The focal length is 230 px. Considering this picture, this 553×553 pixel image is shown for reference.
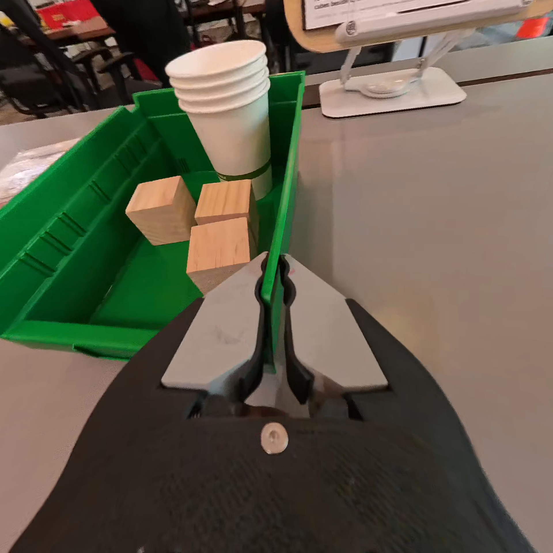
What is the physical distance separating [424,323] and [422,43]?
1960 millimetres

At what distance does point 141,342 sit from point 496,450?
0.22m

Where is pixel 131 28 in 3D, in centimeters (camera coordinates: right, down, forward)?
(-51.7, -88.1, 82.6)

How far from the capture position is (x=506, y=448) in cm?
13.7

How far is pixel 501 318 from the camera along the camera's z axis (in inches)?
7.00

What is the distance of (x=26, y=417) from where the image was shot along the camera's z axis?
185 mm

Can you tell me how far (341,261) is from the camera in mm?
229

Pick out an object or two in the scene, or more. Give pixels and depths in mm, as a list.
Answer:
- green plastic bin (68,191): 211 mm

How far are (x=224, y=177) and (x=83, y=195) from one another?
0.447ft

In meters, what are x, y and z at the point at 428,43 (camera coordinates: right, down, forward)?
(1.105, -1.693, 1.685)

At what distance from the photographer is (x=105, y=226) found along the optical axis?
0.24 meters

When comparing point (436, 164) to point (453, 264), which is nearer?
point (453, 264)

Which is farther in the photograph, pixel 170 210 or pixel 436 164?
pixel 436 164

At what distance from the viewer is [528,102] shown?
34.2 centimetres

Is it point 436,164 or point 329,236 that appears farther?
point 436,164

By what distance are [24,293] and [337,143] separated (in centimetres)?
39.6

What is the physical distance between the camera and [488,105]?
1.157ft

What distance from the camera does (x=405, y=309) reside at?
19.3 centimetres
